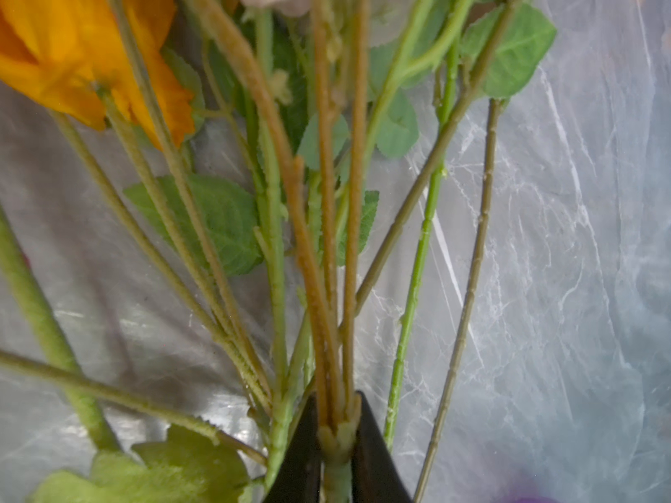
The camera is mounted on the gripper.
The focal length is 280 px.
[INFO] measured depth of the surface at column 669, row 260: 26.7 cm.
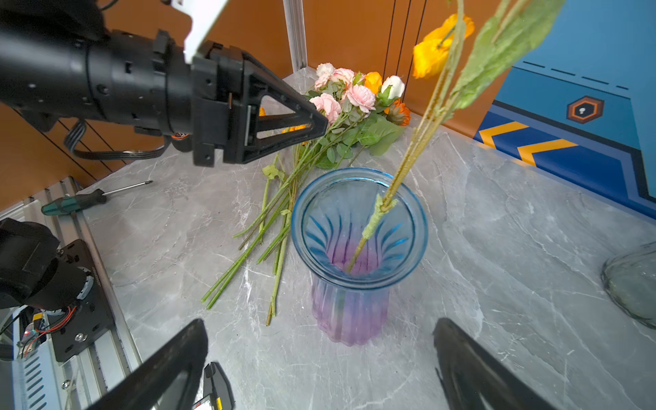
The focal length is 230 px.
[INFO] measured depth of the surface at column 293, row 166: 51.7 cm.
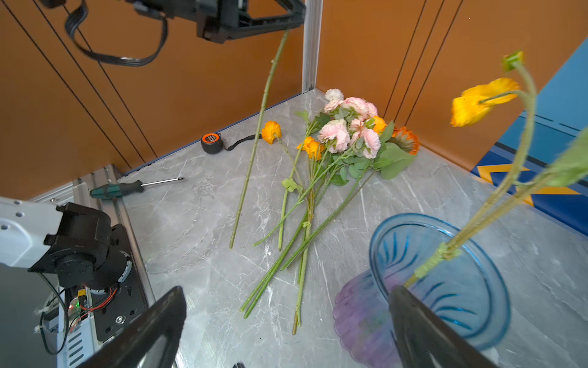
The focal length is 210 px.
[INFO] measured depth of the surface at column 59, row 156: 49.3 cm.
